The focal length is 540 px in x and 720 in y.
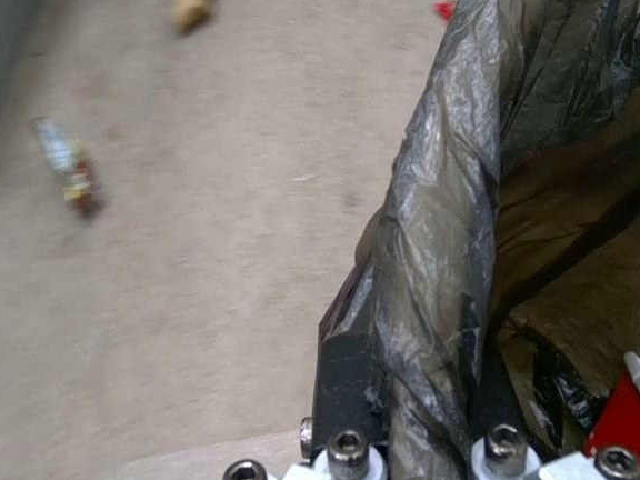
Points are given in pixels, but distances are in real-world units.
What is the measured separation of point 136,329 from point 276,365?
17.5 centimetres

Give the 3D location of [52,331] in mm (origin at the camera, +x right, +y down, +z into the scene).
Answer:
(-313, 82, 653)

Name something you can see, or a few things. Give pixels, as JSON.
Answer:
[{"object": "dark liner bag", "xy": [430, 240]}]

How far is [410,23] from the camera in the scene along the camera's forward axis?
99.2cm

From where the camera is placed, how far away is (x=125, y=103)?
0.913 m

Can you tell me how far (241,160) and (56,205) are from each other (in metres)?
0.260

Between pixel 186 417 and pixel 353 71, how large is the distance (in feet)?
1.754

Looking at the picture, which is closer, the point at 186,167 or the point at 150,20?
the point at 186,167

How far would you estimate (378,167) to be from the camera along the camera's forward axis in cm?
77.4

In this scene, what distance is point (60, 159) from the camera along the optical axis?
80.7 centimetres

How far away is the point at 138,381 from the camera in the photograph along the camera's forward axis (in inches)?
23.75

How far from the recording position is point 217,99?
901 mm

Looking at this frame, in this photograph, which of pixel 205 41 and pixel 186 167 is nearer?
pixel 186 167

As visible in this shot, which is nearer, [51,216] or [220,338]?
[220,338]

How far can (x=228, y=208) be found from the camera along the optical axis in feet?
2.490

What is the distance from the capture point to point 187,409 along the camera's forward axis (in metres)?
0.578

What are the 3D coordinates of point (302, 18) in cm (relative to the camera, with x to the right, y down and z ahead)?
(-3.0, -30.8, 103.1)

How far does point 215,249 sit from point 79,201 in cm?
21.0
